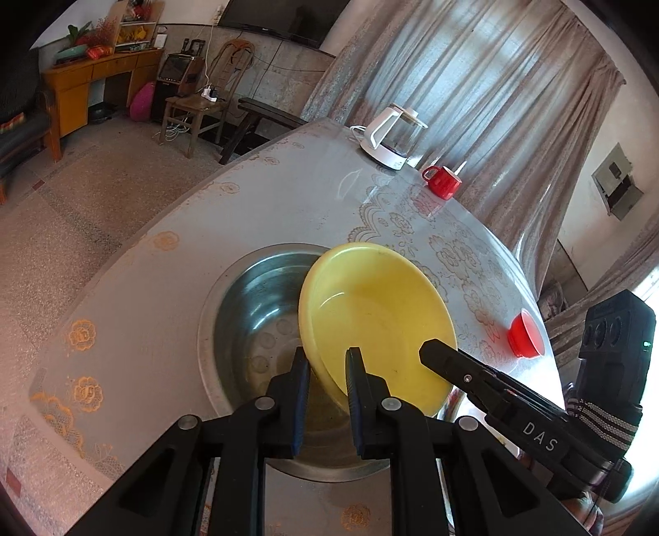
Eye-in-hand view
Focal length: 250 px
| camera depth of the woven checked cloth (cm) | Not in the image |
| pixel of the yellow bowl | (x=379, y=322) |
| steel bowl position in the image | (x=251, y=330) |
